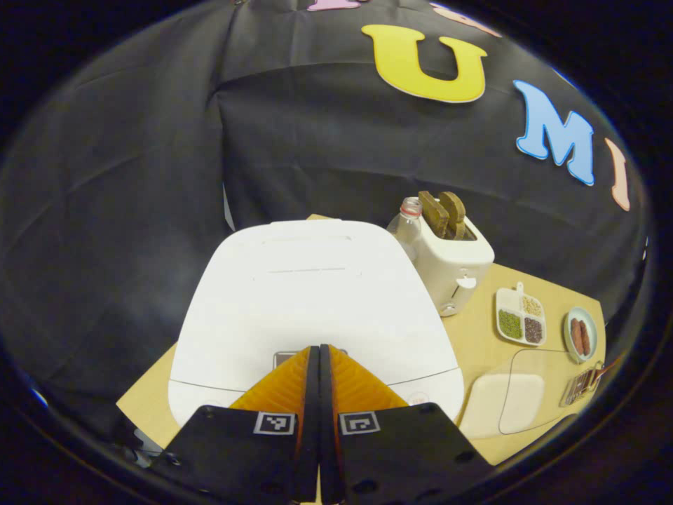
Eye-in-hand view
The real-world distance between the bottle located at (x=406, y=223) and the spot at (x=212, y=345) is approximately 348 millimetres.
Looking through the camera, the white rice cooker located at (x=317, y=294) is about 227 millimetres away.
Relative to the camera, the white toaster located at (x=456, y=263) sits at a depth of 328 millimetres.
